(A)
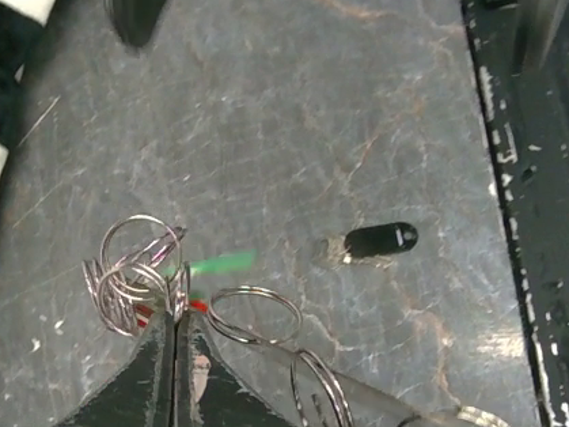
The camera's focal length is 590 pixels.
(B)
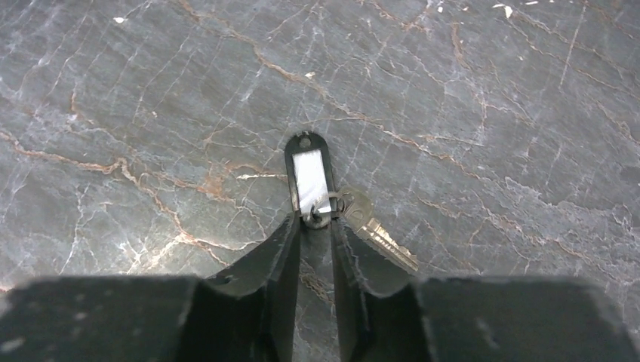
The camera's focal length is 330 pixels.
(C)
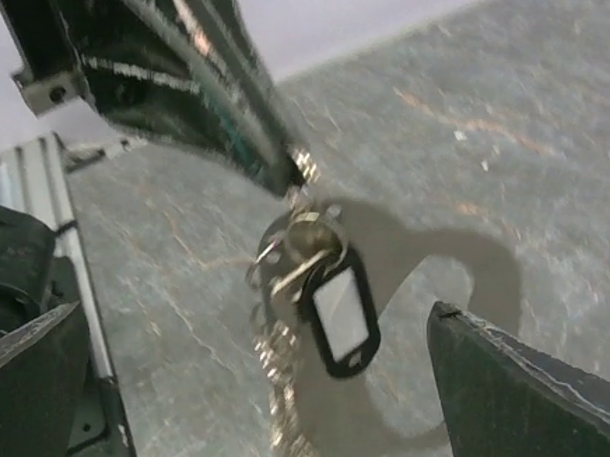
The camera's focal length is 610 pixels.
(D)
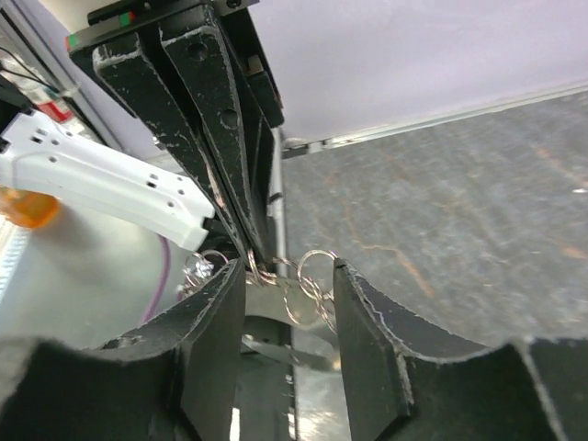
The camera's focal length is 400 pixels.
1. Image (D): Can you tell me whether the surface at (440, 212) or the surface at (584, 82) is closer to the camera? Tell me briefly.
The surface at (440, 212) is closer.
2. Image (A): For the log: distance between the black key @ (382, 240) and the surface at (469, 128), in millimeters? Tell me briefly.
Around 103 mm.
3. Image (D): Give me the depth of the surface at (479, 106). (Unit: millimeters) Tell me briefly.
Looks like 664 mm.
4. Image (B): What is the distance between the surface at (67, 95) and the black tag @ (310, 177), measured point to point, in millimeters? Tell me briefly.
Looks like 128 mm.
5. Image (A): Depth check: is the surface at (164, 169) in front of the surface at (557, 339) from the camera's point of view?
No
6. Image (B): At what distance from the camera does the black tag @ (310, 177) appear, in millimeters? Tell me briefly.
It's about 157 mm away.
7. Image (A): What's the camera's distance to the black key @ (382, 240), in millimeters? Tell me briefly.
It's roughly 417 mm from the lens.
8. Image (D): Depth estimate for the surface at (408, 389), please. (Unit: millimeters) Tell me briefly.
Estimated at 54 mm.
